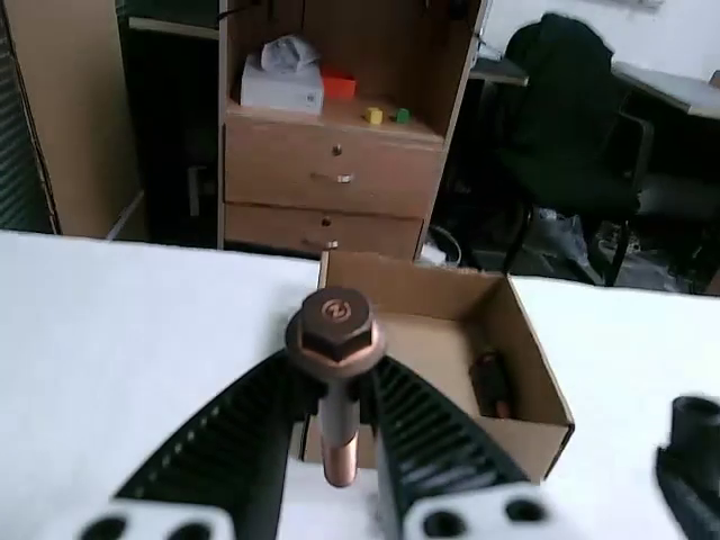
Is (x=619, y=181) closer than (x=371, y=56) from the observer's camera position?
No

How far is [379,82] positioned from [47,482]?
1451 mm

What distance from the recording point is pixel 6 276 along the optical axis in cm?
39.9

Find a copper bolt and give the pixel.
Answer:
(335, 444)

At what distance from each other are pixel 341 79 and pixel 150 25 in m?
0.595

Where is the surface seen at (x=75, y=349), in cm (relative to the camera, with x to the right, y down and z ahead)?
(-19.5, 5.4, 34.9)

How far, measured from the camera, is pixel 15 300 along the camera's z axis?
0.378m

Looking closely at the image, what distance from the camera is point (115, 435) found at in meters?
0.297

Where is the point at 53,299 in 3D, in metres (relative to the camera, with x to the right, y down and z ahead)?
(-0.233, 0.023, 0.386)

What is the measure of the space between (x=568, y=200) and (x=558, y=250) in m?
0.585

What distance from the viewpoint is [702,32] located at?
2171 millimetres

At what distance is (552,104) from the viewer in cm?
192.9

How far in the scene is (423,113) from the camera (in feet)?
4.890

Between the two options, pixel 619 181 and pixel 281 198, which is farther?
pixel 619 181

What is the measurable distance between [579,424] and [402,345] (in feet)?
0.472

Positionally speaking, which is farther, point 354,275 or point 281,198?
point 281,198

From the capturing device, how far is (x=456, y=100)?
1312mm

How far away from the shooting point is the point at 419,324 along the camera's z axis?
17.80 inches
